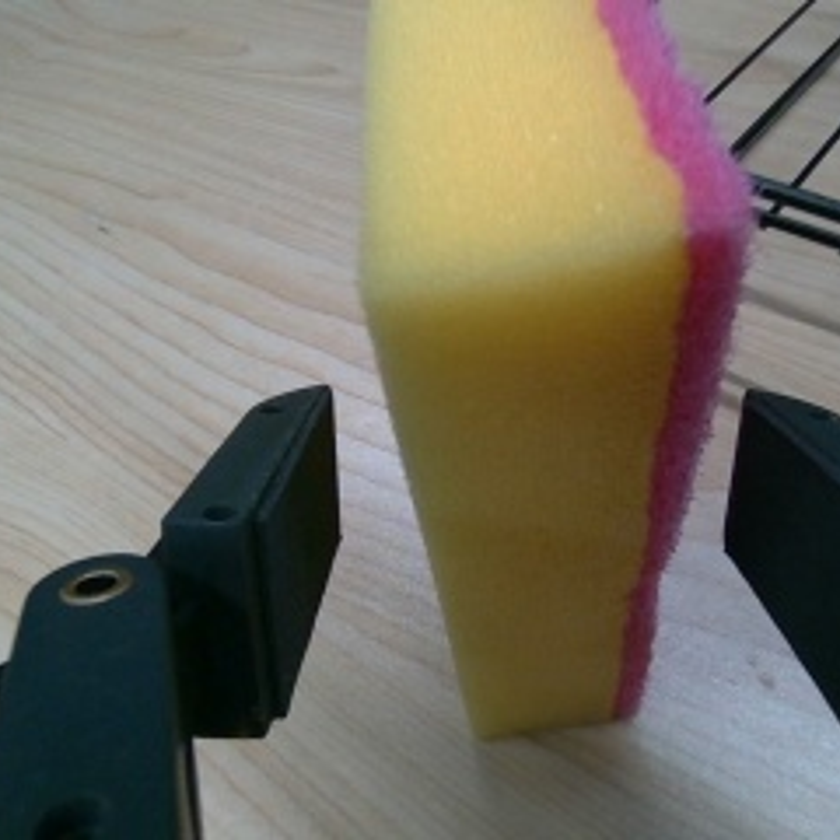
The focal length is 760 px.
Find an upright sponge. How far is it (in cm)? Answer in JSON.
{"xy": [544, 330], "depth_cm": 5.9}
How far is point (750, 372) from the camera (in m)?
0.186
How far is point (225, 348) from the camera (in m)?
0.209
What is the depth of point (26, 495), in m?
0.184
